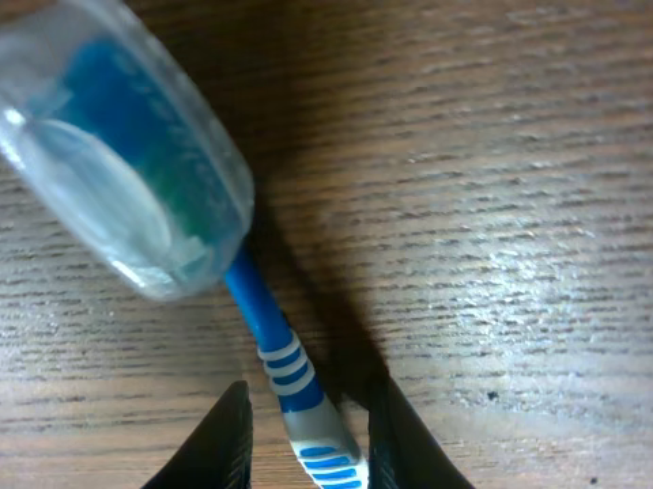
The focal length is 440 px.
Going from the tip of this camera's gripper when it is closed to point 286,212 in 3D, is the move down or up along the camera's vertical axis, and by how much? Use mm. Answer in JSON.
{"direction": "up", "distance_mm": 40}

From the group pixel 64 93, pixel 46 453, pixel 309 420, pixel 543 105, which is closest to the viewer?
pixel 64 93

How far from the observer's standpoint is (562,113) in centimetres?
6.8

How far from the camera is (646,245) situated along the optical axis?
0.080 m

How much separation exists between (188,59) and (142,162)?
0.022 m

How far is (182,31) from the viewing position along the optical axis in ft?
0.198

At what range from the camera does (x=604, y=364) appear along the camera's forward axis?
9.4 cm

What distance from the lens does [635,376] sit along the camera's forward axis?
0.315ft

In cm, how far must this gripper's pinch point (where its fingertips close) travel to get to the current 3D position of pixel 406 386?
2.5

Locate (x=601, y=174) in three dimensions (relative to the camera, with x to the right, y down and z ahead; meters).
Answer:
(0.043, -0.011, 0.073)

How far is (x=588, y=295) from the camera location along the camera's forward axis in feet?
0.279

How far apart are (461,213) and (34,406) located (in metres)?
0.106

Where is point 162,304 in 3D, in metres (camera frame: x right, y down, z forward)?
(-0.032, 0.012, 0.085)

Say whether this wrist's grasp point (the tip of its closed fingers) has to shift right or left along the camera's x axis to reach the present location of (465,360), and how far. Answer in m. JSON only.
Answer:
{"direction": "right", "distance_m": 0.036}

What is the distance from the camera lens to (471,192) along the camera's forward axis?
74 millimetres

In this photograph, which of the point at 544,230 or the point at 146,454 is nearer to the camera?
the point at 544,230

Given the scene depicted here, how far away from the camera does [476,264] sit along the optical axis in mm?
81

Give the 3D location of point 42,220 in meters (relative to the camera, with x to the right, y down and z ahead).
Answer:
(-0.051, -0.004, 0.075)

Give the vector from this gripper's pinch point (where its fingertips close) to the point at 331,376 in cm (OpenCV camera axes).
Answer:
(0.8, -0.6, 0.1)

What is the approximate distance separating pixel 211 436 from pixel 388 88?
0.059 meters

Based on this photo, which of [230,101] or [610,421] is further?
[610,421]

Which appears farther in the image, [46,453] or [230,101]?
[46,453]

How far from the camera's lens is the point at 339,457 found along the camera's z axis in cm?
9.2

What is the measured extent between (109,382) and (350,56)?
85 millimetres

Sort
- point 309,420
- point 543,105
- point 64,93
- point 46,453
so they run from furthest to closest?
point 46,453 > point 309,420 > point 543,105 > point 64,93

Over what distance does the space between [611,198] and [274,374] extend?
0.215 feet

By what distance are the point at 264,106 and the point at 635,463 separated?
120mm
